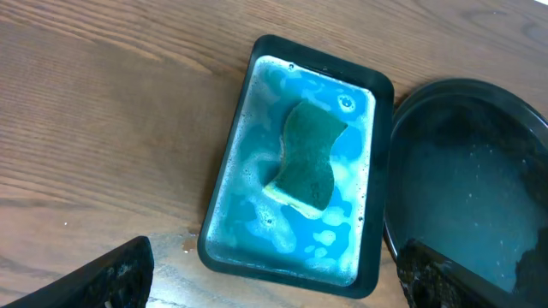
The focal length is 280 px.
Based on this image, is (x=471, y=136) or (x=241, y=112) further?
(x=471, y=136)

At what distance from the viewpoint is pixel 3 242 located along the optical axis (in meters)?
0.25

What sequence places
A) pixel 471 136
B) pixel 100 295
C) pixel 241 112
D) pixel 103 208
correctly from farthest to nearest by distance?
pixel 471 136
pixel 241 112
pixel 103 208
pixel 100 295

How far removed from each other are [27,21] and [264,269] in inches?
14.61

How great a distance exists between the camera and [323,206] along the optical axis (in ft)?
0.97

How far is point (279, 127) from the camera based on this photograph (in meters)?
0.34

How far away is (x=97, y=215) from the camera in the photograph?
270 mm

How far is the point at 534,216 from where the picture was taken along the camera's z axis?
40.0cm

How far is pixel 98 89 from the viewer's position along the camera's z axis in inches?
11.90

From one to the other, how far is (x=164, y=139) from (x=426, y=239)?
1.110ft

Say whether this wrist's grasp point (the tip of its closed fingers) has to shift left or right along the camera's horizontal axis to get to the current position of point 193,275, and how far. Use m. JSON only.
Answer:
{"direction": "left", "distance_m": 0.081}

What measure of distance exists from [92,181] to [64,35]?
0.17 metres

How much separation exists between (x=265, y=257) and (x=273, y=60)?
23.6cm

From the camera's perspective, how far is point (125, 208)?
10.92 inches

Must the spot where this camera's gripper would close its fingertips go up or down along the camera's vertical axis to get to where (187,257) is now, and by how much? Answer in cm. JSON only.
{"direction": "down", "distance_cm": 7.1}

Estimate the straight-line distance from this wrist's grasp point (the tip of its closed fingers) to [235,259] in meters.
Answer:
0.21

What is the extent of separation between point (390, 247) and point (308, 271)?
0.11 m

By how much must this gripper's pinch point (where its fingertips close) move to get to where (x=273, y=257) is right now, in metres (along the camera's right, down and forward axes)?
(-0.002, 0.075, 0.197)

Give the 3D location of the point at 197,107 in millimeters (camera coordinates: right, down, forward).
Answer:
(-92, -55, 324)

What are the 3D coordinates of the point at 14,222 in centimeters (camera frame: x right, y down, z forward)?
(-24.0, 6.3, 25.2)

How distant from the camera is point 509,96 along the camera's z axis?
1.425 feet

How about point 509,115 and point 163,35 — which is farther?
point 509,115

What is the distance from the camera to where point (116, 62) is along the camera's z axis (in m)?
0.32

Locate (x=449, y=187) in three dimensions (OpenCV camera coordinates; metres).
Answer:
(0.237, 0.046, 0.377)

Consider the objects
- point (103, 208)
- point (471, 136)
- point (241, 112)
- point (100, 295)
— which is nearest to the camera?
point (100, 295)

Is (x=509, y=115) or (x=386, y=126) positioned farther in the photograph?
(x=509, y=115)
